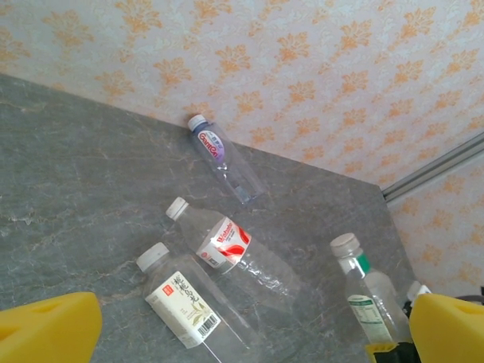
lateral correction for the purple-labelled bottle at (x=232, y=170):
Left.
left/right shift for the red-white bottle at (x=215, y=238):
5.4 centimeters to the left.
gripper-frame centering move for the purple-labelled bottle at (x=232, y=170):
3.8 centimeters to the left / 12.6 centimeters down.
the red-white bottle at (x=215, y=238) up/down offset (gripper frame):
16.9 centimeters down.
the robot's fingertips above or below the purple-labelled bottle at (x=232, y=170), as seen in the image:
Below.
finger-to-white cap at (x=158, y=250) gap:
31.7 centimeters.
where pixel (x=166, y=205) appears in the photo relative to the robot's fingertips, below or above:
Above.
